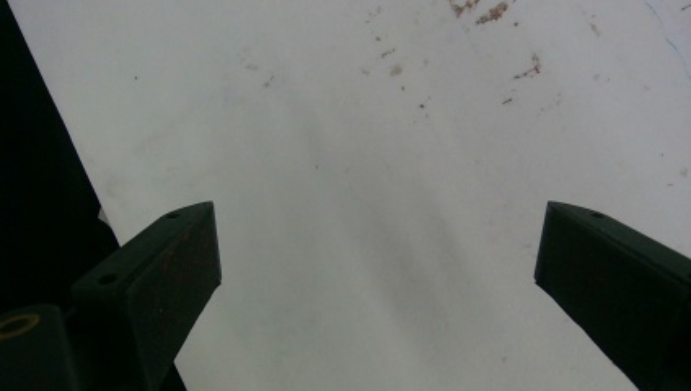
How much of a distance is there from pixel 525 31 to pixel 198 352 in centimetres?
24.3

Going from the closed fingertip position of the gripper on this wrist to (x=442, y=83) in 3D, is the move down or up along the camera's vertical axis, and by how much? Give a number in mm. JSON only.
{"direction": "up", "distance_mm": 63}

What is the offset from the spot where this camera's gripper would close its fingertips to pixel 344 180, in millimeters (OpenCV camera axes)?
(-9, -14, 74)

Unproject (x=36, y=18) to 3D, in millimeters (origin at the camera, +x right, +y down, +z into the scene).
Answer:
(-185, -106, 212)

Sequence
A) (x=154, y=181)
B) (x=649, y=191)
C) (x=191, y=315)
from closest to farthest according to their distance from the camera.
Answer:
1. (x=191, y=315)
2. (x=649, y=191)
3. (x=154, y=181)

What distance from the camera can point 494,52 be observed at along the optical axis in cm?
17.6

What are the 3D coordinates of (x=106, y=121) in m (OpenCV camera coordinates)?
(-0.140, -0.043, 0.206)

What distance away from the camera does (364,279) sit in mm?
186

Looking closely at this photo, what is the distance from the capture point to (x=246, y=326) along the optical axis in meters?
0.195

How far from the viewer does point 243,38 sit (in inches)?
7.63

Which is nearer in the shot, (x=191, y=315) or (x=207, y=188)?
(x=191, y=315)

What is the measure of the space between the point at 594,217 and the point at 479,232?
3.73 inches

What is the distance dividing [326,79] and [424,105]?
0.174 ft

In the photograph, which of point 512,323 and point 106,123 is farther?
point 106,123

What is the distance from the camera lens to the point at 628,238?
74mm

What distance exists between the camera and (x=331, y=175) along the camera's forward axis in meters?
0.188

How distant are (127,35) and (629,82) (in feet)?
0.876

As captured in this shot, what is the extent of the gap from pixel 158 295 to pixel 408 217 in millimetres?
134

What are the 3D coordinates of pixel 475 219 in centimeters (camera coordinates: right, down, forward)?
(6.5, 1.2, 17.8)

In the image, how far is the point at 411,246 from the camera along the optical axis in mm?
182

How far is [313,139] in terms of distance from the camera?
0.189 m

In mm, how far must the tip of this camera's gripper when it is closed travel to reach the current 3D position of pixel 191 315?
58

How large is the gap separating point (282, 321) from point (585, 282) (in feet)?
0.493

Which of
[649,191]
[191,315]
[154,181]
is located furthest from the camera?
[154,181]

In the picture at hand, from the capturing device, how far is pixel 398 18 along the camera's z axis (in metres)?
0.182

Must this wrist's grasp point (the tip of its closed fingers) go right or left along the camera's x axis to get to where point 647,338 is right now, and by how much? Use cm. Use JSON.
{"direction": "right", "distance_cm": 4.8}
